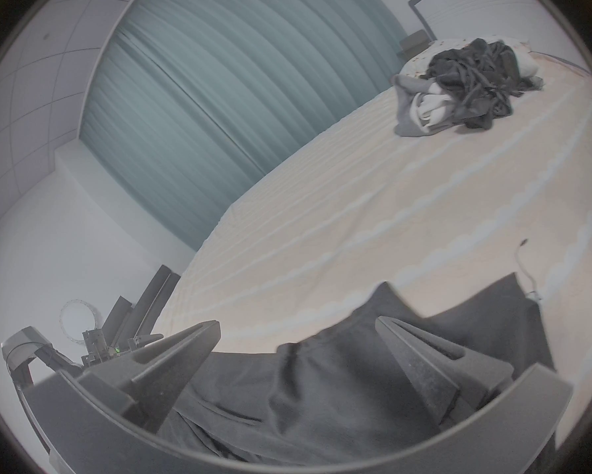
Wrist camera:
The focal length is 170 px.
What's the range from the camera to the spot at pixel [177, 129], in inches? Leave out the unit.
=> 50.2
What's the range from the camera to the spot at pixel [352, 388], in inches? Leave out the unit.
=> 4.0
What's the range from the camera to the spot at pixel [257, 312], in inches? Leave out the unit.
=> 9.9
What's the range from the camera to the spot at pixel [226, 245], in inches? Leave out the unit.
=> 25.3
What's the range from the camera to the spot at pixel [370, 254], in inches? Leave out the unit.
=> 7.4
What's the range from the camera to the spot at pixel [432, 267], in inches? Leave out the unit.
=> 5.1
